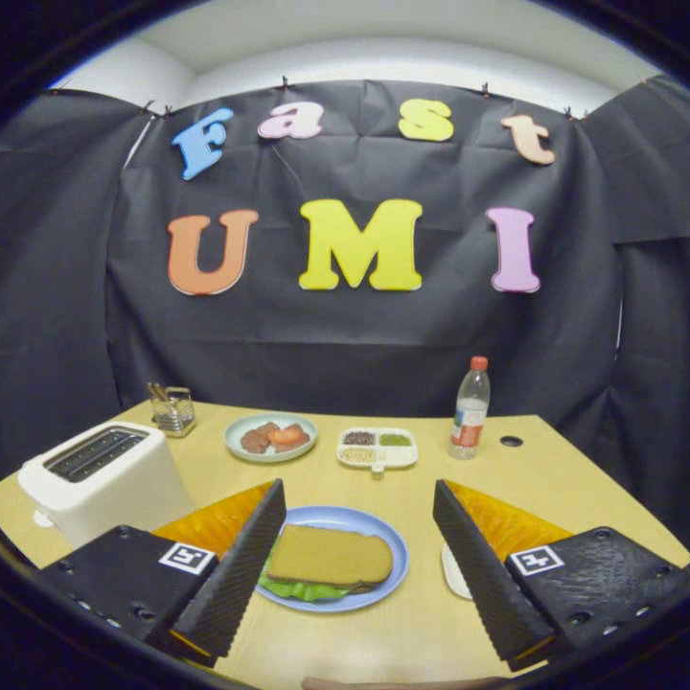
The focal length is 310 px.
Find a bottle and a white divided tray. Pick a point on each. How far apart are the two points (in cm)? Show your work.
Bottle: at (476, 386), depth ≈ 55.1 cm
White divided tray: at (375, 456), depth ≈ 56.3 cm
Gap in the image plane ≈ 24.5 cm
Depth gap = 56.3 − 55.1 = 1.2 cm
Straight-line distance = √(gap in the image plane² + depth gap²) = √(24.5² + 1.2²) = 24.5 cm
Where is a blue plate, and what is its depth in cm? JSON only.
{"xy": [314, 516], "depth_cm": 35.8}
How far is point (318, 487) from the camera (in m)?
0.465
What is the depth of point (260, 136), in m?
0.745
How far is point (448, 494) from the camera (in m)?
0.125
